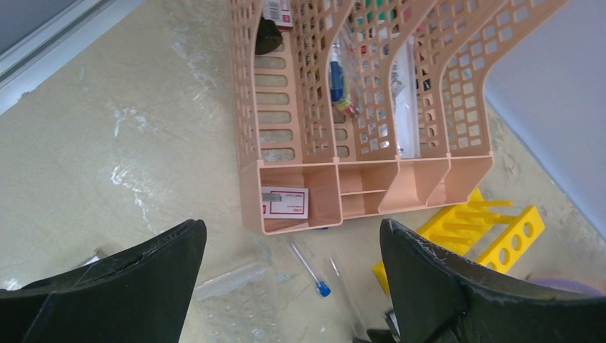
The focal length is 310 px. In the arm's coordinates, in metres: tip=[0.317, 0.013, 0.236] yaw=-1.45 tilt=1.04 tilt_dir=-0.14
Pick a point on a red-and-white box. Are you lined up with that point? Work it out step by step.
Red-and-white box: at (289, 209)
Spot straight below the gripper: (221, 223)
Error right in the image ~ 0.074 m
Error up in the image ~ 0.018 m
Image right, in the arm's axes = (cos(yaw), sin(yaw)) = (cos(-1.45), sin(-1.45)) = (0.121, -0.993)
Image up, in the arm's axes = (-sin(yaw), cos(yaw)) = (0.993, 0.121)
Move = error right * image right + error up * image up = 0.074 * (0.121, -0.993) + 0.018 * (0.993, 0.121) = (0.027, -0.071) m
New position = tip + move = (0.317, 0.013) + (0.027, -0.071) = (0.344, -0.058) m
Distance to move = sqrt(0.027**2 + (-0.071)**2) = 0.076 m
Lined up (within 0.02 m)? 0.076 >= 0.02, so no
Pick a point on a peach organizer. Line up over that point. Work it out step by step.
Peach organizer: at (316, 150)
Spot straight below the gripper: (221, 223)
Error right in the image ~ 0.097 m
Error up in the image ~ 0.085 m
Image right, in the arm's axes = (cos(yaw), sin(yaw)) = (cos(-1.45), sin(-1.45)) = (0.121, -0.993)
Image up, in the arm's axes = (-sin(yaw), cos(yaw)) = (0.993, 0.121)
Move = error right * image right + error up * image up = 0.097 * (0.121, -0.993) + 0.085 * (0.993, 0.121) = (0.096, -0.086) m
New position = tip + move = (0.317, 0.013) + (0.096, -0.086) = (0.413, -0.073) m
Distance to move = sqrt(0.096**2 + (-0.086)**2) = 0.129 m
Lined up before the move (within 0.02 m)? 0.129 >= 0.02, so no
